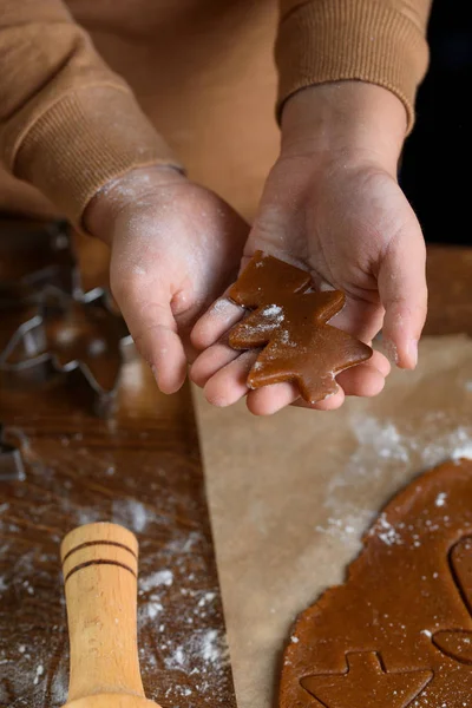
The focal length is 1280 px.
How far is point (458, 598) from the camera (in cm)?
60.8
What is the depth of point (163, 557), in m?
0.640
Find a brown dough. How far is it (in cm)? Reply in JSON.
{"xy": [292, 329], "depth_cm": 59.3}
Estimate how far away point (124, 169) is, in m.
0.670
